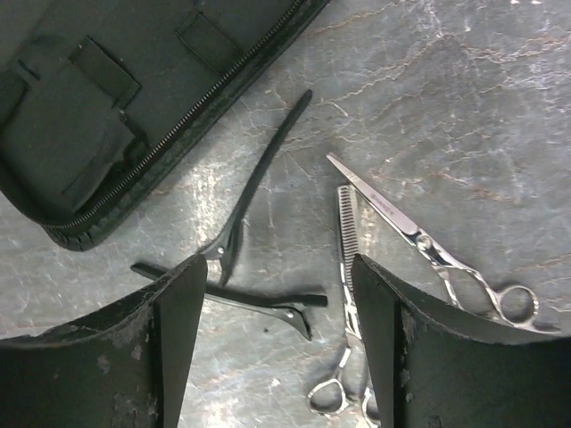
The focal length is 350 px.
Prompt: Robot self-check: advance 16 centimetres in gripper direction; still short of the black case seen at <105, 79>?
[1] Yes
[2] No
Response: [2] No

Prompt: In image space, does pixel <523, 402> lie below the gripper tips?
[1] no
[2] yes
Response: [2] yes

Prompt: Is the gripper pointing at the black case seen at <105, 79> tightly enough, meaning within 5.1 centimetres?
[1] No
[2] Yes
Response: [1] No

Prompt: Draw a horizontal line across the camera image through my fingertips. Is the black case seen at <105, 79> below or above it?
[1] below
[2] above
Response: [2] above

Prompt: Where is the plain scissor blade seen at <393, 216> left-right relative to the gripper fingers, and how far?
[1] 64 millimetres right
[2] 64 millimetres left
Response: [1] 64 millimetres right

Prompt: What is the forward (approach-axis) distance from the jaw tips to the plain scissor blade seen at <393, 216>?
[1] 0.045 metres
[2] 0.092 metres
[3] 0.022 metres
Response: [1] 0.045 metres

